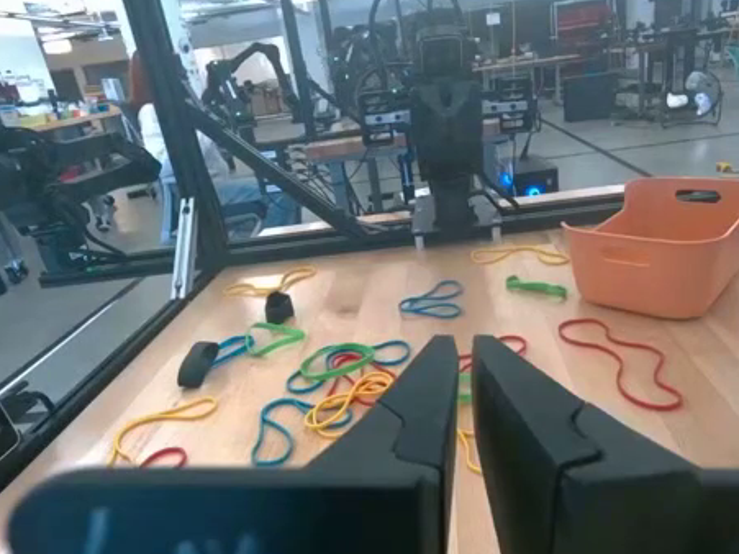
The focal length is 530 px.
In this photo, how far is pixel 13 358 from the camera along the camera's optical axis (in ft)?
8.752

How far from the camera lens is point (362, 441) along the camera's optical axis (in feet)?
0.211

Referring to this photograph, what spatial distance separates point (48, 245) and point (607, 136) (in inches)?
174.91

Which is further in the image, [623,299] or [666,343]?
[623,299]

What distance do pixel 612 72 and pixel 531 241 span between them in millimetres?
4358

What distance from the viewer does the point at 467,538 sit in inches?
11.17

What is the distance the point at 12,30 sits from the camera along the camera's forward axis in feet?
13.744

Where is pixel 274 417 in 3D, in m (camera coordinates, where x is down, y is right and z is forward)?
(0.110, -0.073, 0.424)

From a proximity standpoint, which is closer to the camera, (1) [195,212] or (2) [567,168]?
(1) [195,212]

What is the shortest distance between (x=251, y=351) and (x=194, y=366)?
61 mm

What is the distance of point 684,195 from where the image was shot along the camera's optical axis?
570 millimetres

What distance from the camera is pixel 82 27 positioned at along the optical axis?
4375 mm

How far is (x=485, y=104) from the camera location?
1.877 ft

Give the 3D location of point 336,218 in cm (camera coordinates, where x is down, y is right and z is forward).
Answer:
(-8.3, -4.5, 76.4)

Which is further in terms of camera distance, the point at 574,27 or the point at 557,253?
the point at 574,27

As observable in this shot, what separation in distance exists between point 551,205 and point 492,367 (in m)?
0.731

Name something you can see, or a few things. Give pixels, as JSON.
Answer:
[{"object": "bin", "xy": [669, 235]}]

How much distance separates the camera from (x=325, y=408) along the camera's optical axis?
1.385ft
